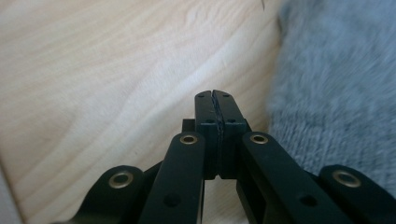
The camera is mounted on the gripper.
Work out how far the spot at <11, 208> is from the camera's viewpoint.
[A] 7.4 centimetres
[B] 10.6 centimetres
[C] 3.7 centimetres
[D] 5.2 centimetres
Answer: B
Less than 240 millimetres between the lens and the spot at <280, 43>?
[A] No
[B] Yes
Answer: B
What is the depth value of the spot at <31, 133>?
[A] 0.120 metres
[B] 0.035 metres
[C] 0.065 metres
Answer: A
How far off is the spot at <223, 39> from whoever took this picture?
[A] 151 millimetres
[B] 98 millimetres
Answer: A
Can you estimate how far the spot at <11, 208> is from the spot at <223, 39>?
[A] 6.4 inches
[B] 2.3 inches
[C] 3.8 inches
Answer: A
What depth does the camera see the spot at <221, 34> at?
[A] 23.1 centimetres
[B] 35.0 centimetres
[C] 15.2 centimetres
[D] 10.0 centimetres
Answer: C
